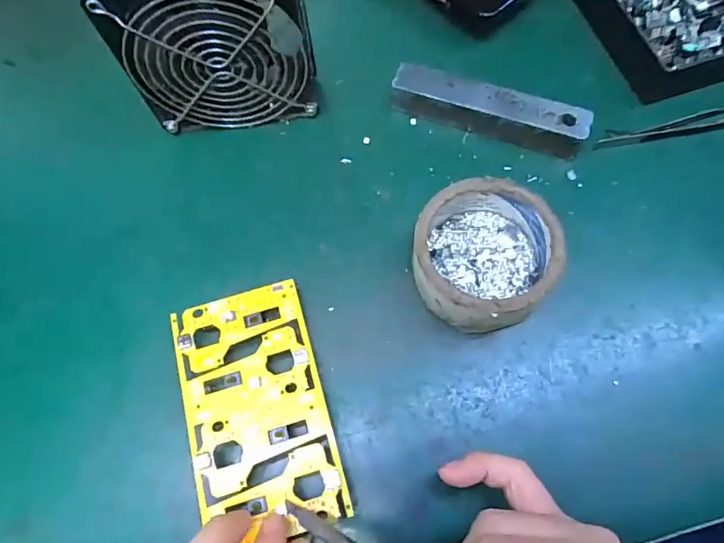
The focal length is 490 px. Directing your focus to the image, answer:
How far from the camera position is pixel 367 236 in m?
0.337

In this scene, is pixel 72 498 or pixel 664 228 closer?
pixel 72 498

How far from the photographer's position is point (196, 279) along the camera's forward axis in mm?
331

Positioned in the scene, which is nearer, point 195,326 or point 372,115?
point 195,326

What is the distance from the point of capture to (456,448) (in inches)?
11.27

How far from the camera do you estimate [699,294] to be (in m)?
0.310

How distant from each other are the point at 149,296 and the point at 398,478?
0.198 meters

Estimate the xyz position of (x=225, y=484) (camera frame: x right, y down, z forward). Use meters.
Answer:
(-0.075, 0.116, 0.268)

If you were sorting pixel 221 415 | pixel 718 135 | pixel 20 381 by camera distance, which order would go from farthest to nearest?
1. pixel 718 135
2. pixel 20 381
3. pixel 221 415

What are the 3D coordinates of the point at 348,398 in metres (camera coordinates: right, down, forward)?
(-0.008, 0.078, 0.300)

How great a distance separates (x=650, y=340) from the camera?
1.003 ft

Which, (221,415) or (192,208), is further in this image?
(192,208)

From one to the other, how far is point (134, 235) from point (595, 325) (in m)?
0.317

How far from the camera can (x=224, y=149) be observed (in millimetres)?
371

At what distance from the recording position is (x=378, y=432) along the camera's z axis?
29.1cm

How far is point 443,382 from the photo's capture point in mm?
301

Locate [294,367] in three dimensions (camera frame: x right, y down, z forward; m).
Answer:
(-0.040, 0.057, 0.289)

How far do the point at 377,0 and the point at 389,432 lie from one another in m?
0.347

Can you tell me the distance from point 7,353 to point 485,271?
1.038 ft

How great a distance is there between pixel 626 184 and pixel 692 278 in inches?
2.98

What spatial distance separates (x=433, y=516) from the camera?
0.272 metres

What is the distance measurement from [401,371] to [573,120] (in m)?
0.206

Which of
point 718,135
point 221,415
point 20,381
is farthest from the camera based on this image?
point 718,135
